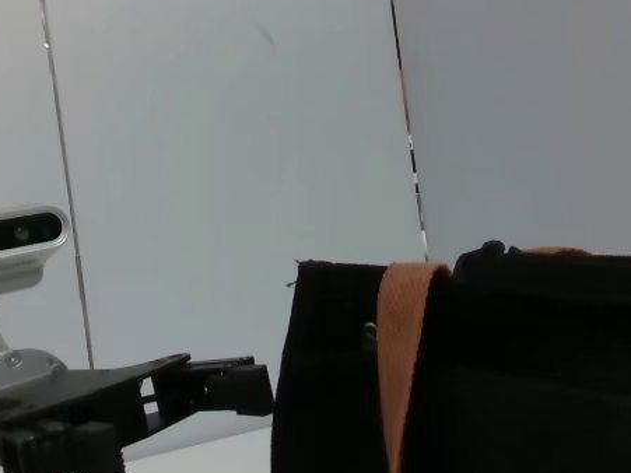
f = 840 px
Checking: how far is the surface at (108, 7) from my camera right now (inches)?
approx. 33.3 in
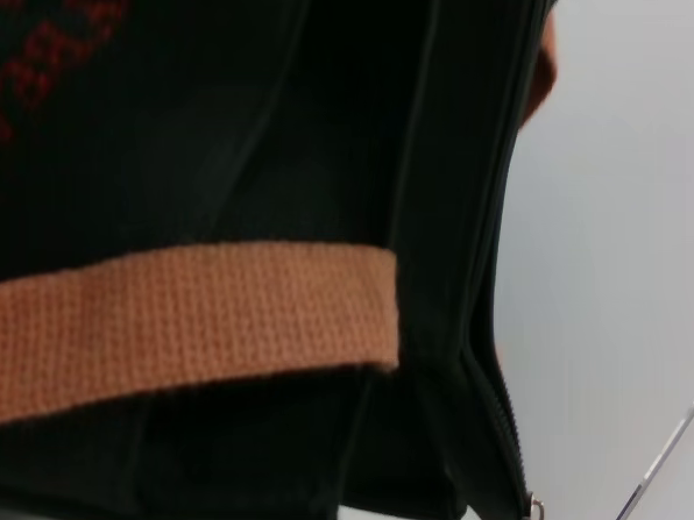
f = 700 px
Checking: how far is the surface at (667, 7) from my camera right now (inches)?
approx. 18.3 in
